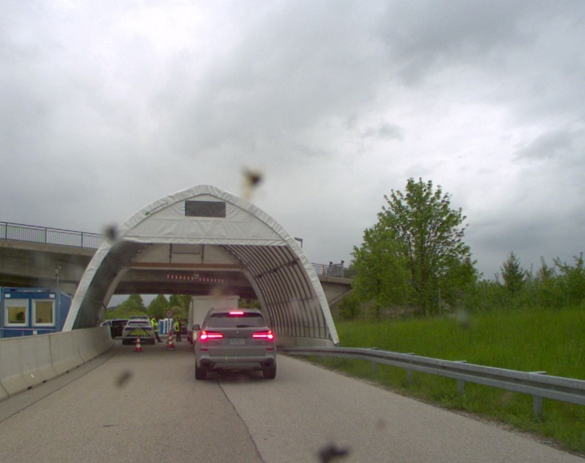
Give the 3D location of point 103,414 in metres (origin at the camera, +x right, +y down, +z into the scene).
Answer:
(-3.00, 2.83, 7.09)

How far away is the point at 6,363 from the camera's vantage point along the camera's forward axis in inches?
359

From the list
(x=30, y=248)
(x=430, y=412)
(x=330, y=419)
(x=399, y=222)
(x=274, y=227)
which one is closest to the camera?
(x=330, y=419)

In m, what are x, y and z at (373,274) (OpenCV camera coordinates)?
(4.67, 2.60, 29.82)

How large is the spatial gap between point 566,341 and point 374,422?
5518mm

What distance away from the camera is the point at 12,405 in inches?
302

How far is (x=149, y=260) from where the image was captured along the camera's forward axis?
1100 inches

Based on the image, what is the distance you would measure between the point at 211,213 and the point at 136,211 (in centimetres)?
287

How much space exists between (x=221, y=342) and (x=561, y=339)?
7.07 m

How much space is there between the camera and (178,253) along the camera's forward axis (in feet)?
93.6

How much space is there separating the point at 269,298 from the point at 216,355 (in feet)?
58.9

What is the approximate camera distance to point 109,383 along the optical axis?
415 inches

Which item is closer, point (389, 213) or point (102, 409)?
point (102, 409)

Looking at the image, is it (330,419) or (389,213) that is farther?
(389,213)

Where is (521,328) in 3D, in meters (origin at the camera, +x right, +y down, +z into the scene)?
(5.91, 2.54, 13.22)

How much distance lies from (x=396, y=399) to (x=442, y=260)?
31.8 metres

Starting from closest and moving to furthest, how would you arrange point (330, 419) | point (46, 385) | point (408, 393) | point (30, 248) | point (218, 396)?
point (330, 419), point (218, 396), point (408, 393), point (46, 385), point (30, 248)

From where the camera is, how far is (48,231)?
1260 inches

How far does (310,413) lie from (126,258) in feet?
69.3

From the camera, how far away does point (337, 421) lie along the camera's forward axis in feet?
22.2

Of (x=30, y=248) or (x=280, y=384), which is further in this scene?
(x=30, y=248)

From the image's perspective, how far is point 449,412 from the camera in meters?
7.42

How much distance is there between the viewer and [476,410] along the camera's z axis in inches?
308
